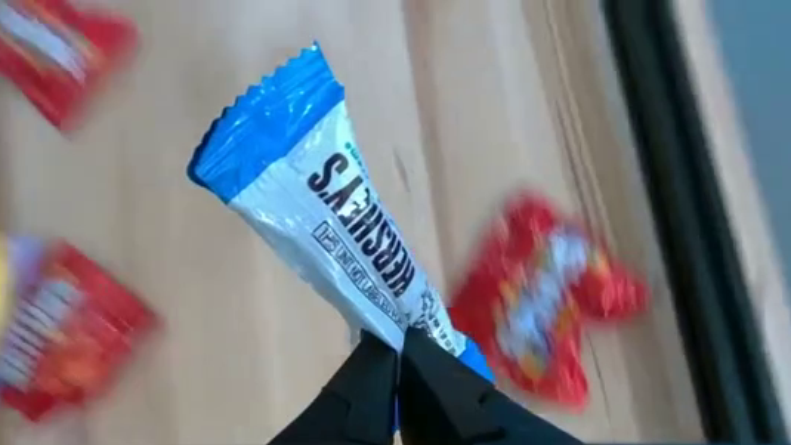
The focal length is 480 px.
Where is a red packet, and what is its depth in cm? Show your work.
Position in the image: (80, 324)
Opposite edges: (13, 407), (110, 276)
Span in the image = sqrt((110 - 13)^2 + (407 - 276)^2) = 163 px
Actual span: about 7.9 cm
Depth = focal length * actual span / span in the image = 480 * 7.9 / 163 = 23.3 cm
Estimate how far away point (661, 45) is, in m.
0.21
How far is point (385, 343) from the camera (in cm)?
9.5
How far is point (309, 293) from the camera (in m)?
0.23
